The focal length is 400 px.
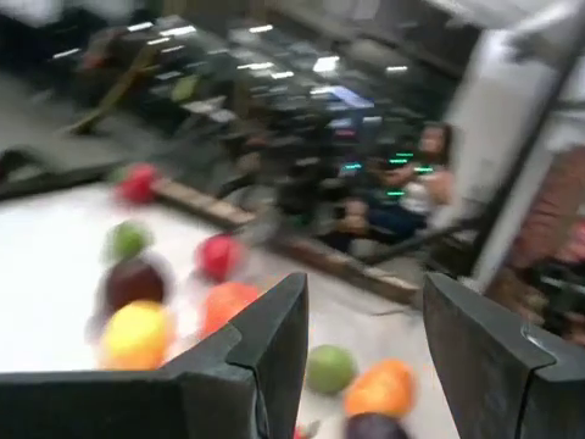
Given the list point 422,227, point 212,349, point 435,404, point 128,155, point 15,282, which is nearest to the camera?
point 212,349

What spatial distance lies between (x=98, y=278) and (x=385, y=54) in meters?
4.74

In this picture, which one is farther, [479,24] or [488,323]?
[479,24]

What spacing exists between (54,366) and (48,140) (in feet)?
13.34

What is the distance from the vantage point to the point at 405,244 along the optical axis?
769 millimetres

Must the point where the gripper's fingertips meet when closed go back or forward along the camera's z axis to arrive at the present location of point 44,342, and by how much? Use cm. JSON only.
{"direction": "forward", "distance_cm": 24.3}

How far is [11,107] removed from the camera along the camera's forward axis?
4.30 meters

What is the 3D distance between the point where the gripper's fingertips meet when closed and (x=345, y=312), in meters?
0.55

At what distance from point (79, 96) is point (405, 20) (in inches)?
147.19

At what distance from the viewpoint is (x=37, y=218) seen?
1.813 feet

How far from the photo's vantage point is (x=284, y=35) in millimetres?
4555

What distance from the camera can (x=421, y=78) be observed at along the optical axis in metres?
4.60

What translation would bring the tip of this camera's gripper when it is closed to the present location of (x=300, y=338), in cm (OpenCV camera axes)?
(-1.8, 0.6, -2.0)

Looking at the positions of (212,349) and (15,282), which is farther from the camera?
(15,282)

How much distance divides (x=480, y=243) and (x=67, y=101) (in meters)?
4.90

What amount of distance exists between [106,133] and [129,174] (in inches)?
170.57

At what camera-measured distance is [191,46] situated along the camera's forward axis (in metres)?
4.40

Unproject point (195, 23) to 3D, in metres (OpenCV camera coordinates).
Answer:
(-1.060, -2.168, 4.483)

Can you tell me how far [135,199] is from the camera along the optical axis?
0.75 metres

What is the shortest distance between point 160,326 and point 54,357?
8.3cm

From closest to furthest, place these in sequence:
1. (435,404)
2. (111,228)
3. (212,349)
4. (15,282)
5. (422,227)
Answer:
(212,349) < (15,282) < (435,404) < (111,228) < (422,227)

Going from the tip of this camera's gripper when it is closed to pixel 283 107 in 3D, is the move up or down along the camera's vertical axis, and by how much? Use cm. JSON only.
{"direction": "up", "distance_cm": 19.0}

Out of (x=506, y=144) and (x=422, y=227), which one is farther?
(x=506, y=144)

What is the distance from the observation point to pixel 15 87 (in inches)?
178.07

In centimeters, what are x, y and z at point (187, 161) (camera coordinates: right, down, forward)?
(-118.7, -66.0, 463.5)

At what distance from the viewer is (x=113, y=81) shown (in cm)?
446.4

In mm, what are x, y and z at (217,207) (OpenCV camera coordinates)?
(-159, -25, 874)
